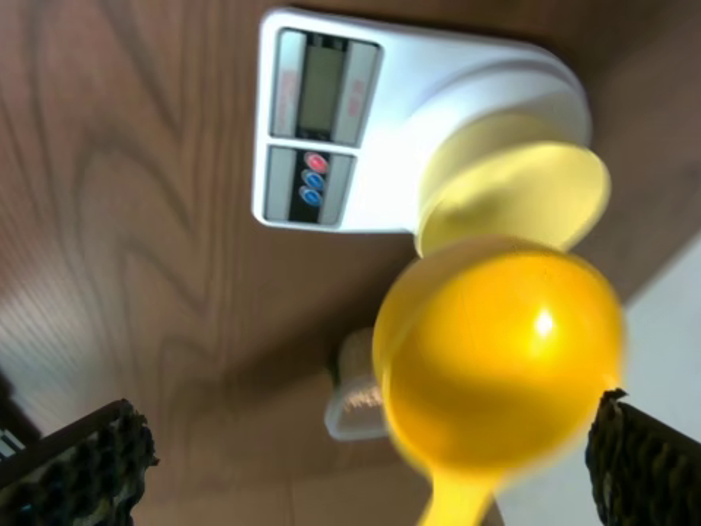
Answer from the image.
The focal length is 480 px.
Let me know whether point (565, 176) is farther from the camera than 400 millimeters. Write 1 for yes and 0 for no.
0

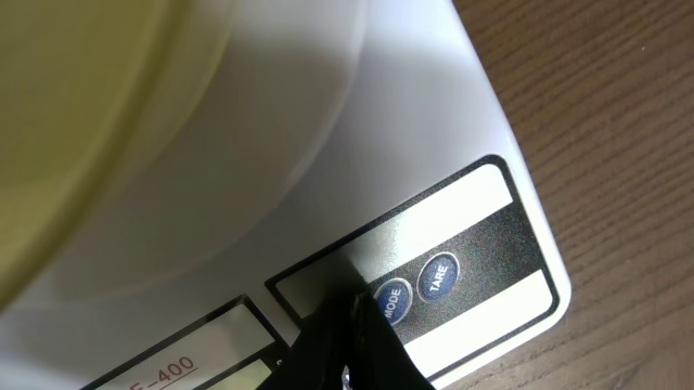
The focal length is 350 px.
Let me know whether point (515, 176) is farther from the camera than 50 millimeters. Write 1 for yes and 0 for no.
1

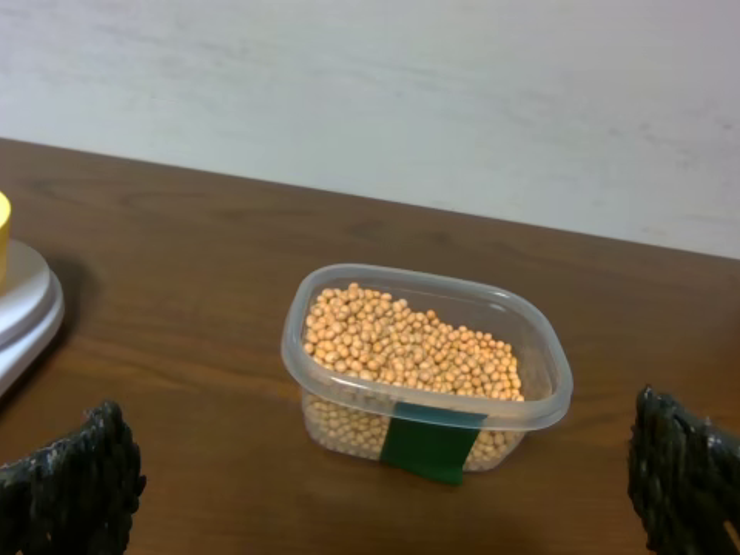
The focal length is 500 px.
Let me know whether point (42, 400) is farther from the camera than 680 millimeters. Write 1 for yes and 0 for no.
0

